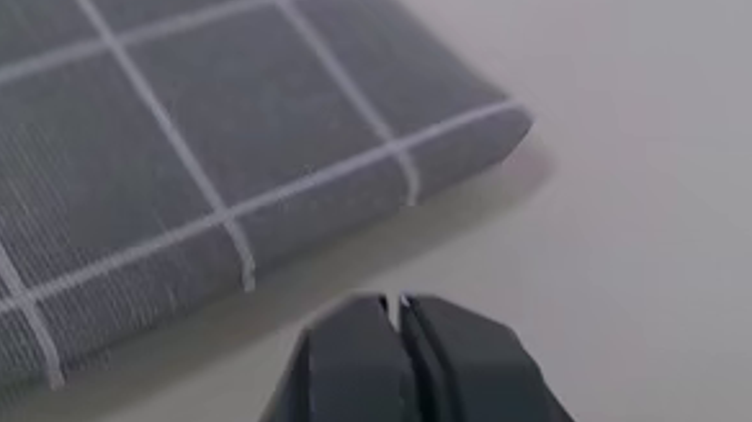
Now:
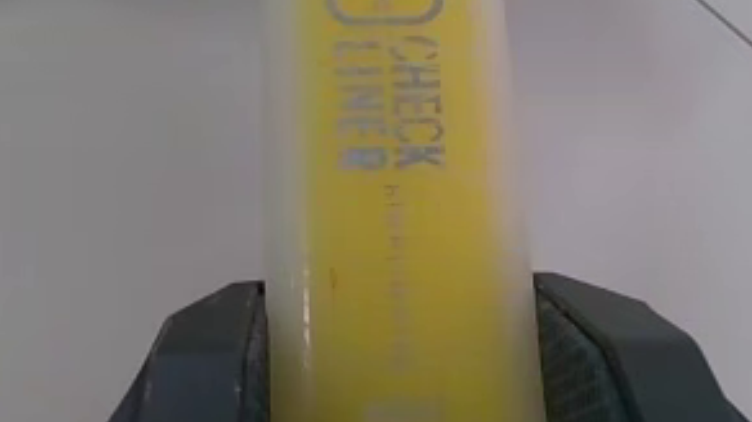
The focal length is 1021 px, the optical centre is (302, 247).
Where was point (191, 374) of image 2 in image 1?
on the gripper
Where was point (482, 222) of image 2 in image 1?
moved
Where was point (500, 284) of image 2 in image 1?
moved
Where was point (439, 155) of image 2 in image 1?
moved
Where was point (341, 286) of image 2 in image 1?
moved
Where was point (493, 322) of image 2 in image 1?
moved
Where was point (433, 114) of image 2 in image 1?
moved
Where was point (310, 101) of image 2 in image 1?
moved
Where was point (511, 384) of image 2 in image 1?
moved
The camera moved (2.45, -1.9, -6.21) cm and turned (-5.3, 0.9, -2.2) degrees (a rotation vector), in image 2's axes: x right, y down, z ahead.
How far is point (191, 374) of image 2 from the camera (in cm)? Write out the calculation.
Match in image 1: it moves with the camera, so can't triangulate
Depth ~ 7.5 cm
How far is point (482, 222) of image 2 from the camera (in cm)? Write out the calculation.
Match in image 1: it moved, so can't triangulate
Depth ~ 9.1 cm
